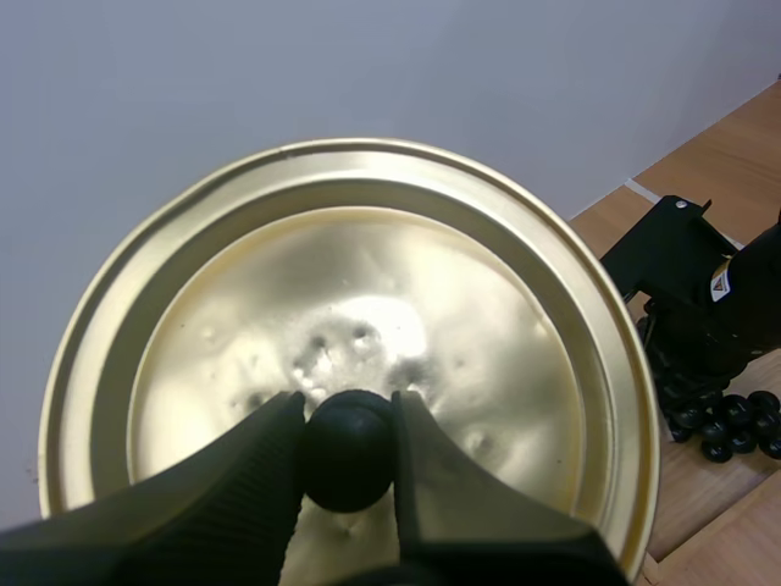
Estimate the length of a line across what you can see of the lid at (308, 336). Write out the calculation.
Real size ≈ 16.5 cm
Opposite edges: (76, 312), (649, 373)
Size in pixels = sqrt((649 - 76)^2 + (373 - 312)^2) = 576 px
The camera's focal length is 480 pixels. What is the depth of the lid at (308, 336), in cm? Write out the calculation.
Depth = focal length * real size / size in pixels = 480 * 16.5 / 576 = 13.8 cm
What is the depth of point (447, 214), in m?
0.15
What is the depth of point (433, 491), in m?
0.07
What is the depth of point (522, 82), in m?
0.39
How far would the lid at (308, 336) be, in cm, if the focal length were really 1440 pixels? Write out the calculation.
Depth = focal length * real size / size in pixels = 1440 * 16.5 / 576 = 41.2 cm
